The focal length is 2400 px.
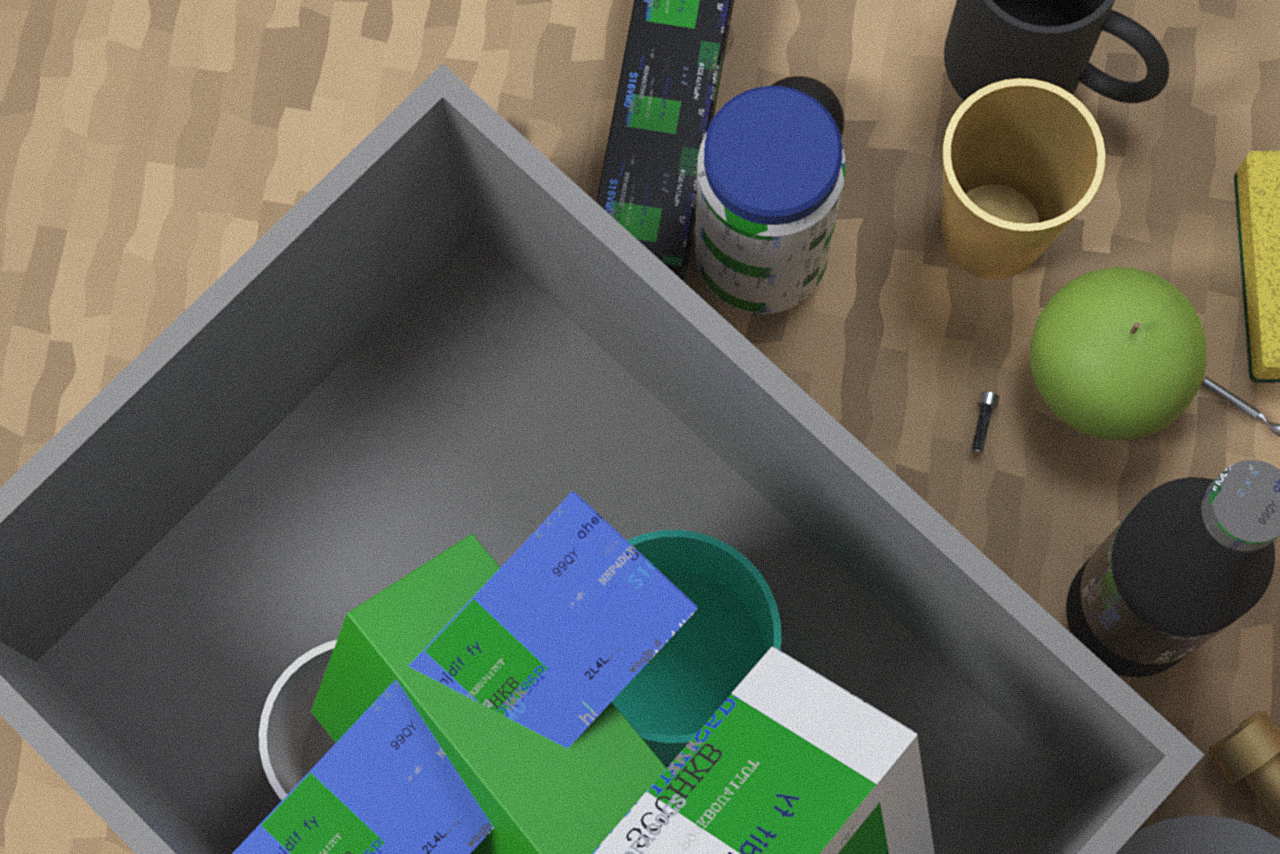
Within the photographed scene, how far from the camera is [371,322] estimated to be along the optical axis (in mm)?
1099

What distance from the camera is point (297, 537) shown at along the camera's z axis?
1088 mm

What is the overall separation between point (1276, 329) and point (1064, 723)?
8.75 inches

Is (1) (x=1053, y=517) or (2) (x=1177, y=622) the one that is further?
(1) (x=1053, y=517)

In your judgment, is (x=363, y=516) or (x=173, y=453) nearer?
(x=173, y=453)

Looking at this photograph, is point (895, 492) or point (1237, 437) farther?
point (1237, 437)

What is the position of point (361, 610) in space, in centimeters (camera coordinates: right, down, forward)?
(-10.2, 6.7, 87.7)

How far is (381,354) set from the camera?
1108mm

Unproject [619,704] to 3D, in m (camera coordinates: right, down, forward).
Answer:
(-0.009, 0.123, 1.063)

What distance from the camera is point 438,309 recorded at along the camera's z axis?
111.3 centimetres

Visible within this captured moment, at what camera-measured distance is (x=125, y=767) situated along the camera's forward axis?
100.8 cm

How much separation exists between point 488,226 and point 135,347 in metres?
0.175

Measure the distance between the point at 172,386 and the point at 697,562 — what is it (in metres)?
0.242

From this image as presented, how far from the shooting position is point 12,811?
1062 mm

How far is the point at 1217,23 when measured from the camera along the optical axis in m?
1.146

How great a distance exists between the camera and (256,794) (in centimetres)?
106.0

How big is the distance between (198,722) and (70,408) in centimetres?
16.0
